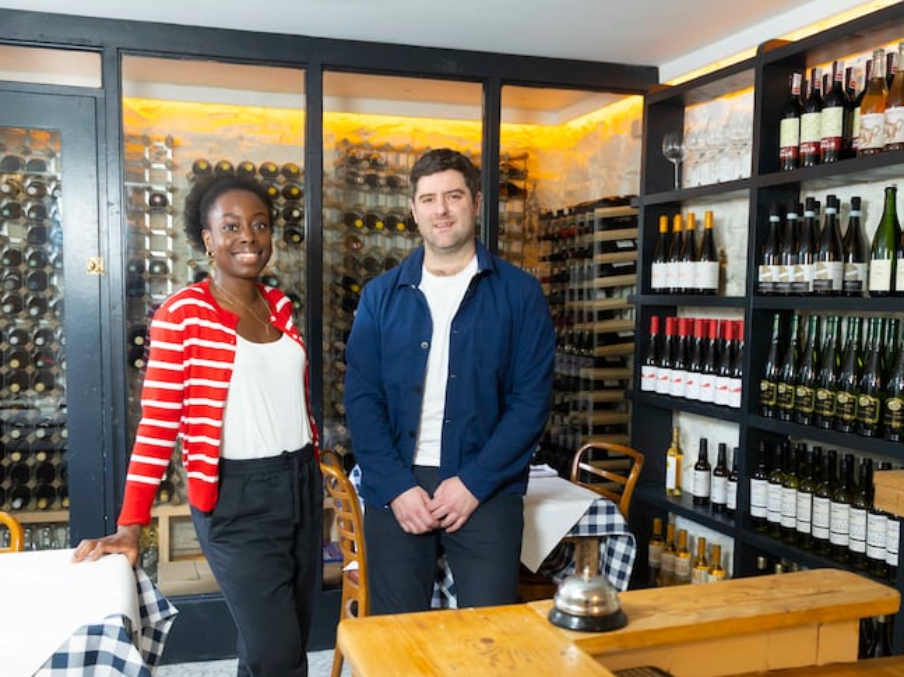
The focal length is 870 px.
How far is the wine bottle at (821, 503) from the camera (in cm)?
274.8
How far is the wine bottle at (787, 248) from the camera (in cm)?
290.4
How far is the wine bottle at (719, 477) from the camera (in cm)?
328.3
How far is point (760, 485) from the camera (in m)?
2.994
